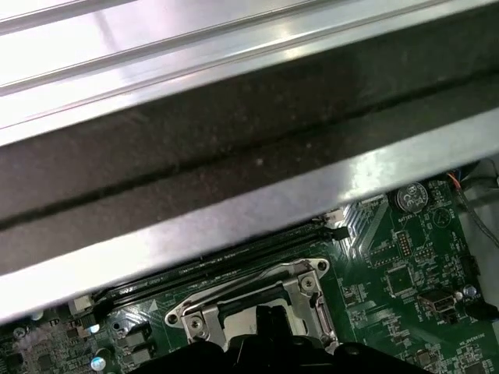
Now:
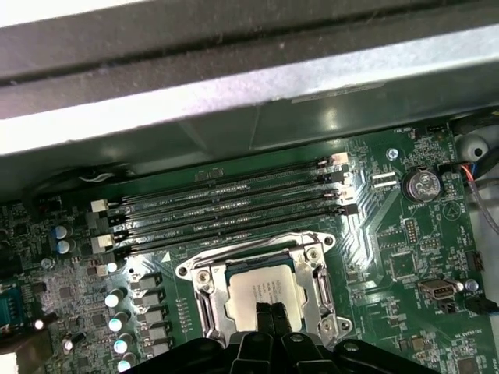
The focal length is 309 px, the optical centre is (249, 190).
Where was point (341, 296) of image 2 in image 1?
[341, 321]
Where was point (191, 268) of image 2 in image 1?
[181, 315]
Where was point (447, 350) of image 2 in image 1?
[453, 359]
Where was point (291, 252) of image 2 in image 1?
[284, 283]
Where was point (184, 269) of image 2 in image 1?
[174, 316]
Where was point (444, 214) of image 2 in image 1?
[434, 222]
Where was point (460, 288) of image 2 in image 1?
[459, 297]
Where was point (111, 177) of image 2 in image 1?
hidden
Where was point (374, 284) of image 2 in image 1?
[373, 304]
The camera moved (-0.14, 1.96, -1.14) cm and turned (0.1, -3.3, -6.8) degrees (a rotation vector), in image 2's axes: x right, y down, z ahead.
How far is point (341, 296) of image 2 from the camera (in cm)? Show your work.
Same point in image 1: (341, 321)
Lens distortion: small
With the camera's turn undone = (341, 321) rotated by (-0.1, 3.3, 6.8) degrees = (344, 335)
Shift in y = 335 − 296 = 39 px
Pixels from centre = 335 − 190 = 145 px
Depth = (focal length × move down − pixels from centre × move ahead) / shift = (309 × 1.96 − 145 × (-1.14)) / 39 = (605.64 − (-165.3)) / 39 = 770.94 / 39 = 19.8 cm
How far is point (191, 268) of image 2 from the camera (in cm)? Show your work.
Same point in image 1: (181, 315)
Lens distortion: small
With the camera's turn undone = (181, 315) rotated by (-0.1, 3.3, 6.8) degrees = (185, 306)
Shift in y = 306 − 268 = 38 px
Pixels from centre = 306 − 190 = 116 px
Depth = (focal length × move down − pixels from centre × move ahead) / shift = (309 × 1.96 − 116 × (-1.14)) / 38 = (605.64 − (-132.24)) / 38 = 737.88 / 38 = 19.4 cm
